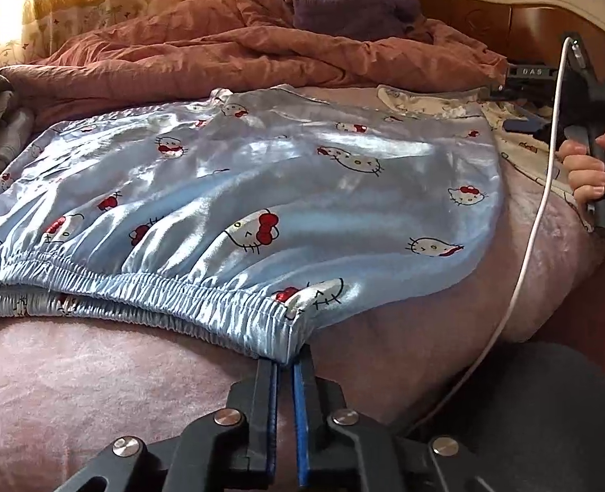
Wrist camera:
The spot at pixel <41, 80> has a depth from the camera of 38 cm.
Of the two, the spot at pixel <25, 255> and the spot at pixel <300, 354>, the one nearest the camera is the spot at pixel <300, 354>.
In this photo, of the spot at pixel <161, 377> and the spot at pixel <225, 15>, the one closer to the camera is the spot at pixel <161, 377>.
